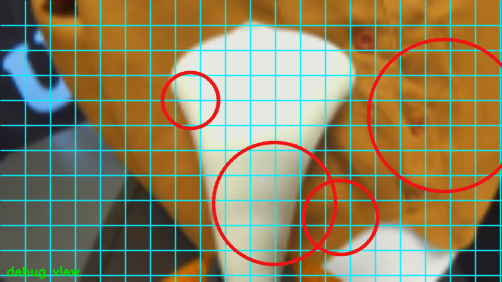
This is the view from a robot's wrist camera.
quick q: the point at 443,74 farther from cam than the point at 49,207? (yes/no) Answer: No
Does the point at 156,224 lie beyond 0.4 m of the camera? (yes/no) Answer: No
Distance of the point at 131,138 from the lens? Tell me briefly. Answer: Somewhere near 0.175 m.
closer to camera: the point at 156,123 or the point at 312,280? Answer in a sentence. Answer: The point at 312,280 is in front.
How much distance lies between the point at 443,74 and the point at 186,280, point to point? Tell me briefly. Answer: roughly 0.232 m
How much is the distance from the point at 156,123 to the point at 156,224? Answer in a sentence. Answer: They're about 0.110 m apart.
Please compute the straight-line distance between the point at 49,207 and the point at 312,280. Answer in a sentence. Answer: That's roughly 0.246 m.
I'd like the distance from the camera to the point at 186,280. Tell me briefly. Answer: Depth: 0.101 m.
